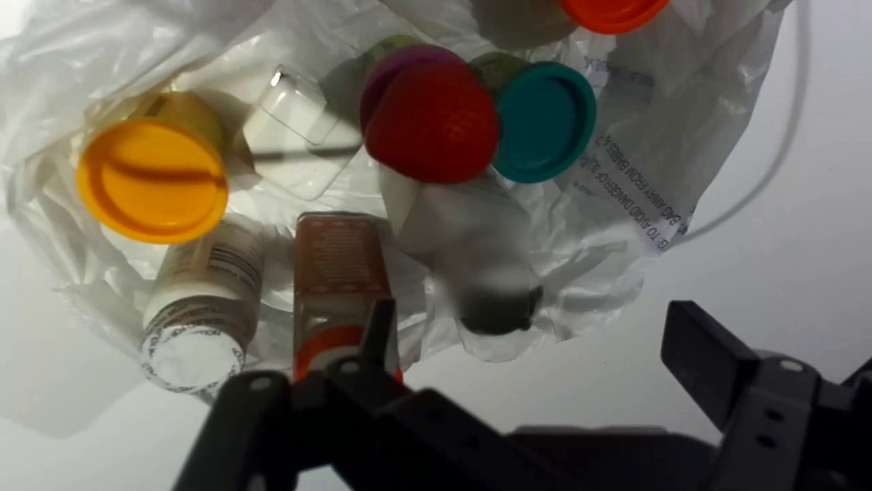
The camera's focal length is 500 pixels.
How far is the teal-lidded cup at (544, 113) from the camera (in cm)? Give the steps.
True size ≈ 4.9 cm
Opposite edges: (541, 181), (548, 61)
Size in pixels = √((548 − 541)² + (181 − 61)²) = 120 px
Depth = focal length × true size / size in pixels = 500 × 4.9 / 120 = 20.4 cm
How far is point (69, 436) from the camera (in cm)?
32.8
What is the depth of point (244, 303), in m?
0.217
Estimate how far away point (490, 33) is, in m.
0.230
